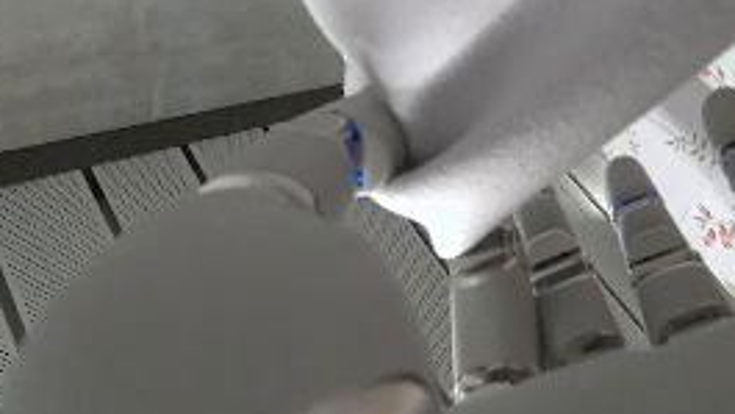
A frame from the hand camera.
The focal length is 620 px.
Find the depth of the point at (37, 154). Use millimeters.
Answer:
1318 millimeters
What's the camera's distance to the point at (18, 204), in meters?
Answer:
1.246 meters
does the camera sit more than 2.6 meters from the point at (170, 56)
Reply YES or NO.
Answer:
NO
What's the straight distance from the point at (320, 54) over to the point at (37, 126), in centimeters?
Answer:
64.6 centimeters
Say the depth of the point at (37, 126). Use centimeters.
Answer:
130.5 centimeters
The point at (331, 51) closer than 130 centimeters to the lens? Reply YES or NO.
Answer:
NO
